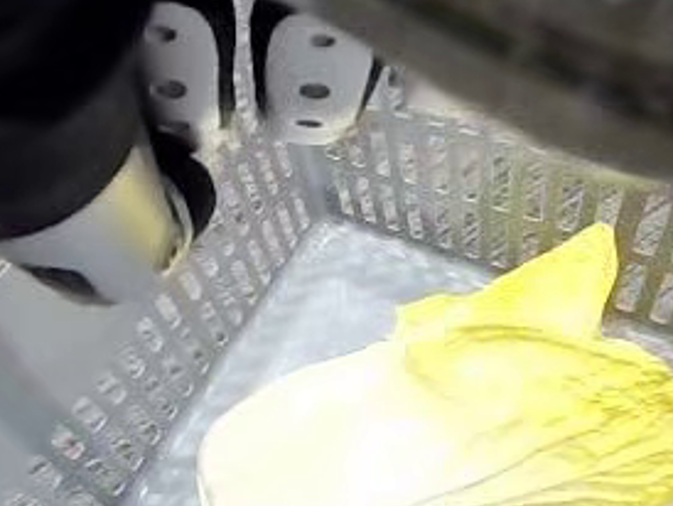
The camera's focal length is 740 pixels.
Q: i need the depth for point (128, 175)
Report lengths in centimeters. Digits only.
A: 8.3
Q: What distance is point (143, 413) from the camera at? Report lengths in centimeters. Digits only.
A: 31.0
Q: Any idea how far point (598, 286) is from point (143, 413)? Report lengths in centimeters. Digits only.
A: 18.0
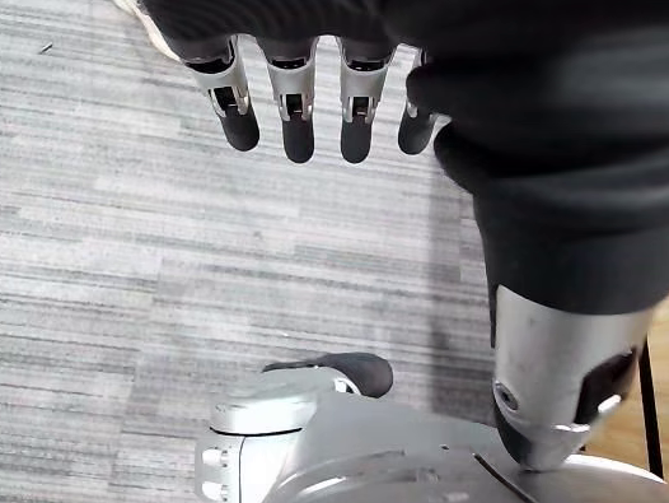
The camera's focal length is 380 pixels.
Q: i need the depth for point (233, 217)
Report lengths in centimeters. Digits only.
A: 60.4
Q: What distance is point (427, 91) from the camera at? Report lengths in centimeters. Digits only.
A: 6.2
Q: Any idea how far point (508, 368) is from point (427, 91)? Report lengths in centimeters. Digits only.
A: 5.4
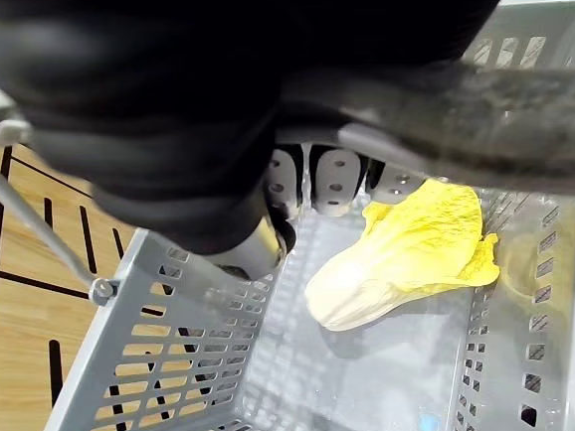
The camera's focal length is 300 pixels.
Q: i need the depth for point (306, 88)
Report lengths in centimeters. Digits only.
A: 6.2
Q: What distance is point (81, 364) from the camera at? Report lengths in centimeters. Digits only.
A: 17.3
Q: Any idea how far point (194, 258) is from point (81, 364)? Report lengths in centimeters. Digits only.
A: 9.5
